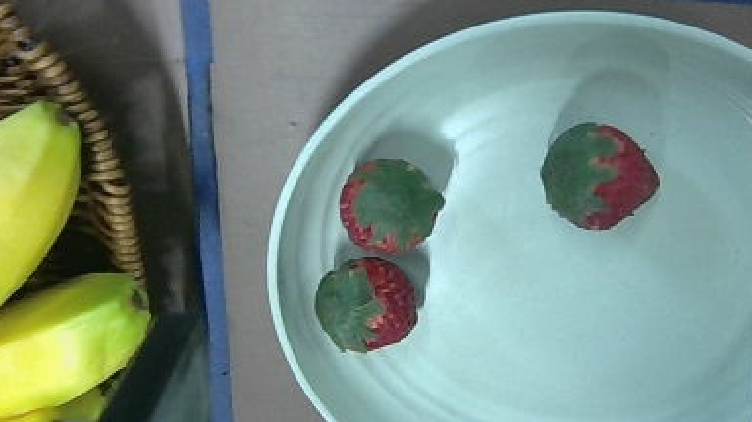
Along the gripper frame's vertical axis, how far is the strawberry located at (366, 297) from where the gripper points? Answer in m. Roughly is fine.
It's 0.05 meters down.
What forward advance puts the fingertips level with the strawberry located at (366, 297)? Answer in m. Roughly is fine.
Something like 0.13 meters.
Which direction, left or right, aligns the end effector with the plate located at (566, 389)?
Confirmed: right.
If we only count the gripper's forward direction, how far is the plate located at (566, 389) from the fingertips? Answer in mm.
153 millimeters along the approach axis.
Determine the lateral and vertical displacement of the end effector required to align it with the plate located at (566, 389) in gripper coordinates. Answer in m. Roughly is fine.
Move the gripper 0.04 meters right and 0.10 meters down.
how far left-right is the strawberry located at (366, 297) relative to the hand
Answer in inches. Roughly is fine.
From here, 1 inch to the left.
